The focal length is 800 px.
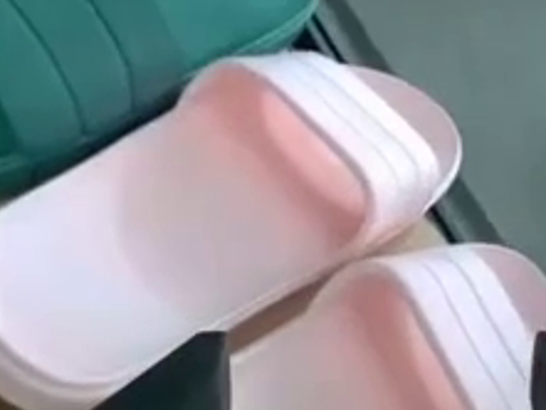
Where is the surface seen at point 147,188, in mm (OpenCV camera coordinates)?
(-47, -6, 308)

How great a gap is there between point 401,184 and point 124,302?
0.420 ft

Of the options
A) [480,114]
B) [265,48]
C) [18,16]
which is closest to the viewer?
[18,16]

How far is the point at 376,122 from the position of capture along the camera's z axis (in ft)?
1.114

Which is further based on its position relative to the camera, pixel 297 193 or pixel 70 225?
pixel 297 193

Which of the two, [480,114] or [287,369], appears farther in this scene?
[480,114]

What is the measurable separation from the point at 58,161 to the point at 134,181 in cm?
2.8

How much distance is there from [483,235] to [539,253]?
0.558 feet

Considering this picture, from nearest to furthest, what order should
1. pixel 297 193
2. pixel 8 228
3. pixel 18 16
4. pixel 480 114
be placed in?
pixel 8 228 → pixel 18 16 → pixel 297 193 → pixel 480 114

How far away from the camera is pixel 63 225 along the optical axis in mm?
277

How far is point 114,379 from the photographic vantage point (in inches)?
9.83

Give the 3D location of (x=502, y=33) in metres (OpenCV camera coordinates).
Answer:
(0.710, -0.527, 2.444)

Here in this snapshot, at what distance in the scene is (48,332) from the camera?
9.75 inches

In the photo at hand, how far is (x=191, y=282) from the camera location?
0.957 feet

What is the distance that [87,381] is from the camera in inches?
9.58

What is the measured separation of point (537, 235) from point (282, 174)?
1749 millimetres

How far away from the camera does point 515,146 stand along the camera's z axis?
6.982 feet

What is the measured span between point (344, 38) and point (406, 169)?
1.777 metres

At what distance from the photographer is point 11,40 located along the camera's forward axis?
29.1 cm

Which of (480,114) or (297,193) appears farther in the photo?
(480,114)

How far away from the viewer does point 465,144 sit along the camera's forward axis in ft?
6.706

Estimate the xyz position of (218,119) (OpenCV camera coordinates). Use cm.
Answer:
(-2.2, -3.5, 33.3)
